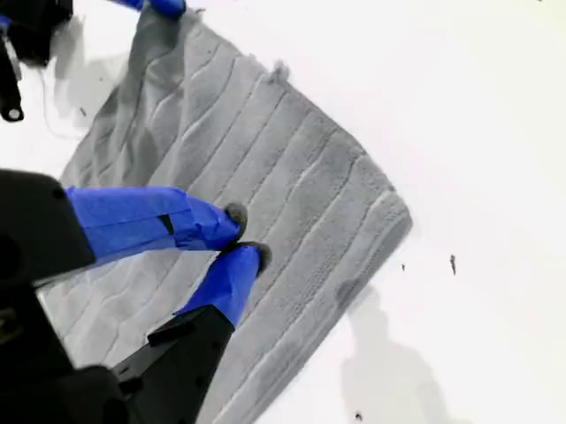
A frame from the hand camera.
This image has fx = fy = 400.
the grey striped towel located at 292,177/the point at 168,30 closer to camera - The grey striped towel located at 292,177
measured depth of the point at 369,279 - 8 inches
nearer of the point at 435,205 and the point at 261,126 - The point at 435,205
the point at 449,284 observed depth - 7 inches
